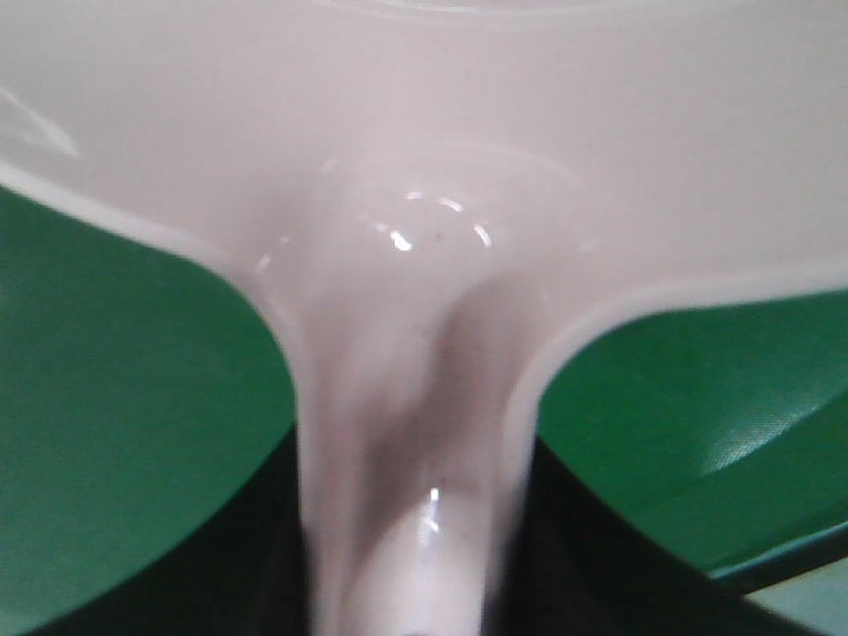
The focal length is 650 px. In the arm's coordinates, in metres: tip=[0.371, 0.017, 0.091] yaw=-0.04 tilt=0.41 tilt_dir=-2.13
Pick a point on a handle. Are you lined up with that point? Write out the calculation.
Handle: at (411, 529)
Where the gripper would land: (405, 451)
Error right in the picture ≈ 0.005 m
Error up in the picture ≈ 0.012 m (as if seen from straight overhead; perspective puts the point's pixel below the landing spot)
Picture right, in the arm's axes = (cos(yaw), sin(yaw)) = (cos(-0.04), sin(-0.04)) = (0.999, -0.040)
Picture up, in the arm's axes = (-sin(yaw), cos(yaw)) = (0.040, 0.999)
Move = error right * picture right + error up * picture up = 0.005 * (0.999, -0.040) + 0.012 * (0.040, 0.999) = (0.005, 0.012) m
Goal = tip + move = (0.371, 0.017) + (0.005, 0.012) = (0.376, 0.029) m
Length of the move = sqrt(0.005^2 + 0.012^2) = 0.013 m
Lined up (within 0.02 m)? 0.013 < 0.02, so yes
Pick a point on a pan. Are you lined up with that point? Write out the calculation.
Pan: at (425, 159)
Where the gripper would land: (405, 451)
Error right in the picture ≈ -0.004 m
Error up in the picture ≈ 0.042 m
Picture right, in the arm's axes = (cos(yaw), sin(yaw)) = (cos(-0.04), sin(-0.04)) = (0.999, -0.040)
Picture up, in the arm's axes = (-sin(yaw), cos(yaw)) = (0.040, 0.999)
Move = error right * picture right + error up * picture up = -0.004 * (0.999, -0.040) + 0.042 * (0.040, 0.999) = (-0.002, 0.042) m
Goal = tip + move = (0.371, 0.017) + (-0.002, 0.042) = (0.369, 0.059) m
Length of the move = sqrt((-0.002)^2 + 0.042^2) = 0.042 m
Lined up (within 0.02 m)? 0.042 >= 0.02, so no
